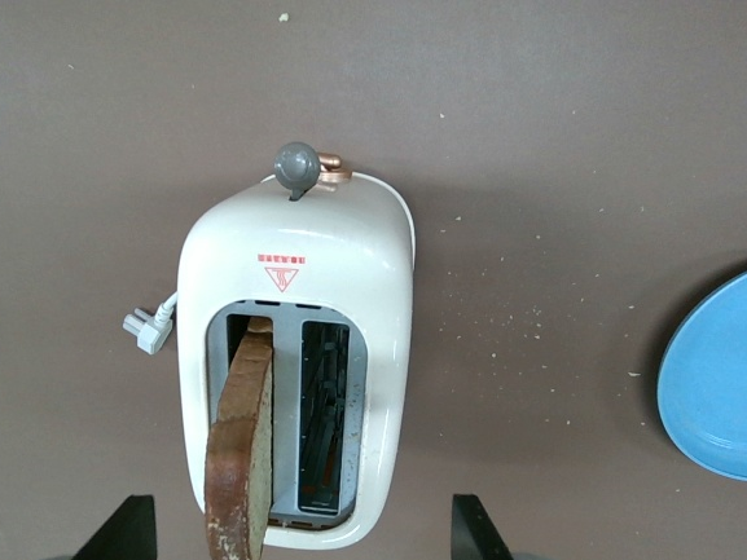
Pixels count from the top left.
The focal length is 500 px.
which way to slide the blue plate near [702, 382] so it lines up with the gripper, left or right in the photo? left
which direction does the blue plate near [702, 382] need to be dragged to reach the bread slice, right or left? left
In this wrist-camera image, is the blue plate near [702, 382] farther from the camera than the bread slice or closer to it? farther
